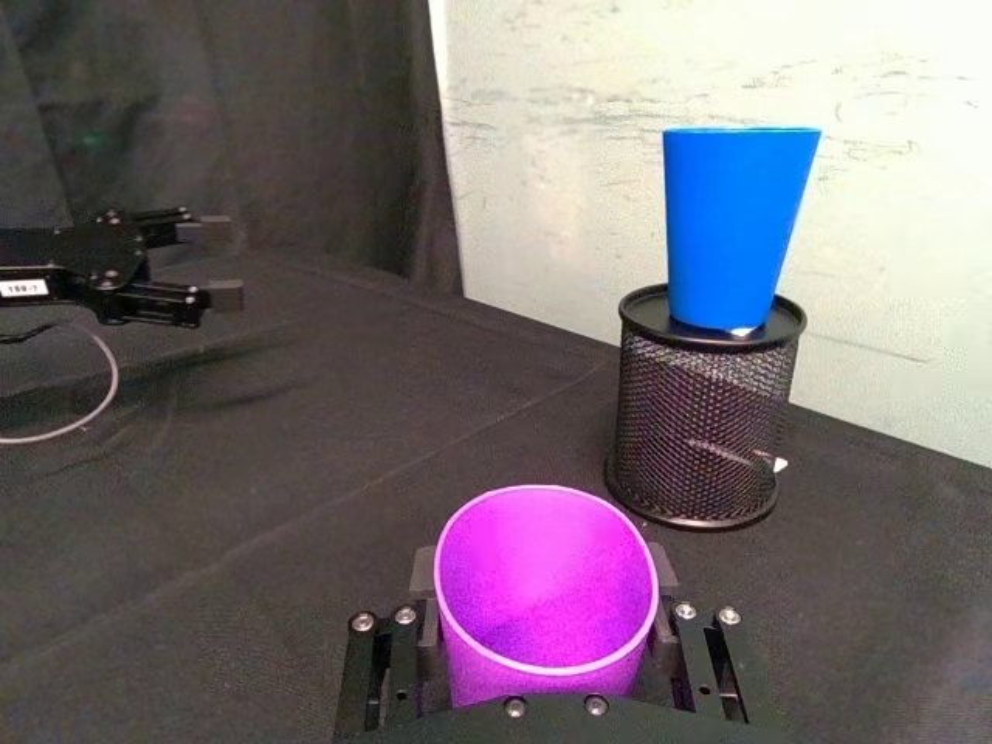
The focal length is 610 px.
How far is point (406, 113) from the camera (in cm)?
94.5
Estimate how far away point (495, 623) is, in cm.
16.8
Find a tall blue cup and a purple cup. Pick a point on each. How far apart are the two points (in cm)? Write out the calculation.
Tall blue cup: at (735, 182), depth ≈ 23.6 cm
Purple cup: at (546, 580), depth ≈ 16.7 cm
Offset in the image plane ≈ 15.3 cm
Depth offset = 23.6 - 16.7 = 6.9 cm
Straight-line distance = √(offset in the image plane² + depth offset²) = √(15.3² + 6.9²) = 16.8 cm
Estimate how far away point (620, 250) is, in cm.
81.1
